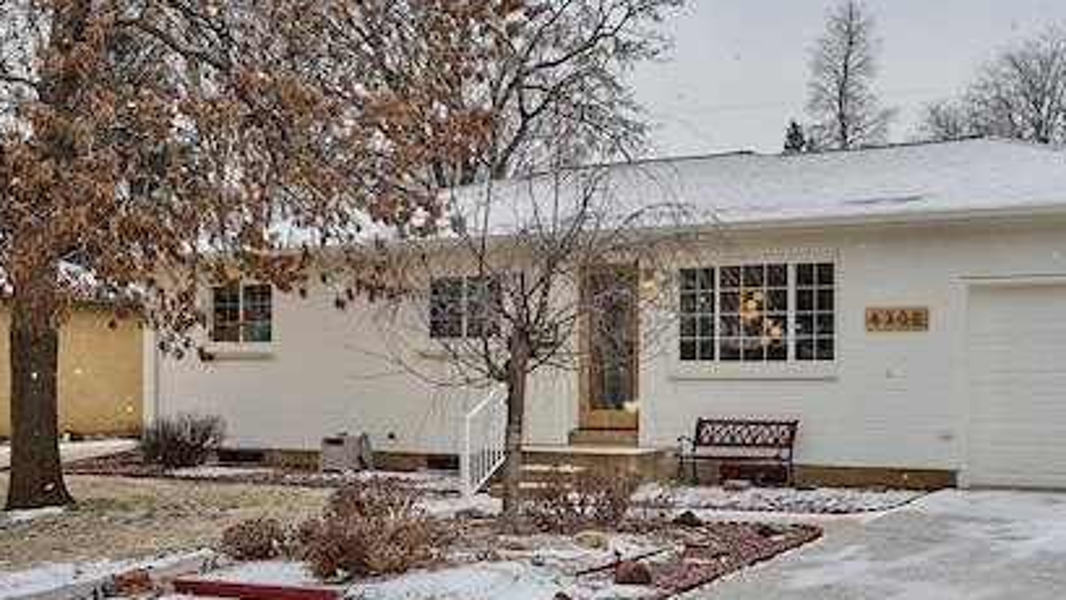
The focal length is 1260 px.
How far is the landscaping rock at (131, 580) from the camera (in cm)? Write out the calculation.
Edge pixels: (100, 589), (153, 579)
Actual size ≈ 32.5 cm
Size in the image = √((153 - 100)² + (589 - 579)²) = 54 px
Distance from the camera = focal length · actual size / size in the image = 1260 · 32.5 / 54 = 758.3 cm
